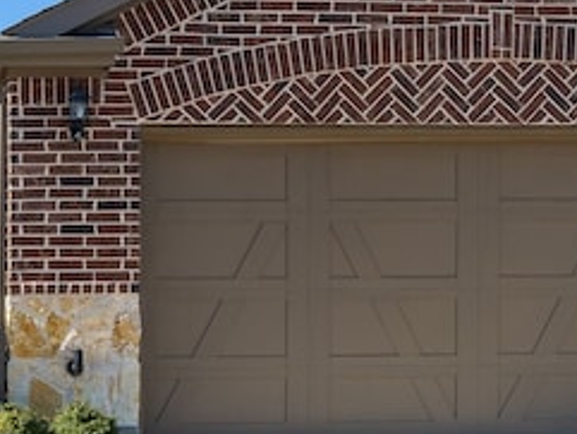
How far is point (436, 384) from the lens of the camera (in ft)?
42.2

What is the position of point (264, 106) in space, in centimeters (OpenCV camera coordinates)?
(-18, -85, 1231)

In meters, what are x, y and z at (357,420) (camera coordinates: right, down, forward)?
(0.55, 1.61, 12.79)

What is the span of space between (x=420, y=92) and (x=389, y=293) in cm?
162

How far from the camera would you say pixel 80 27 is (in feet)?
39.3

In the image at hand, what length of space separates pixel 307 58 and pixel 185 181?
1.36 m

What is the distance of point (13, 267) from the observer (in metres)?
12.1

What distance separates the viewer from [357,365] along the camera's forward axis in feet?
41.8

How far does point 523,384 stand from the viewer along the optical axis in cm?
1293

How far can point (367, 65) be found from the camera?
40.7 ft

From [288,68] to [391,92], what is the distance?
83 cm

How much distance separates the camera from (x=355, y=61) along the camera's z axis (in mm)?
12394

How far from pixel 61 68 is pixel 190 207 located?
1.51 meters

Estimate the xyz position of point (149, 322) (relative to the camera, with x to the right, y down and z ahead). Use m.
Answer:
(-1.08, 0.82, 12.53)

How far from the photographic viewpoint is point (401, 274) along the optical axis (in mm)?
12741

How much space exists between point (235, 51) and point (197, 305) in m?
2.01

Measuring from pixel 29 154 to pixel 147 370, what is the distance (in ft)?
6.31

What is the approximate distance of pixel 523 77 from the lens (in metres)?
12.6
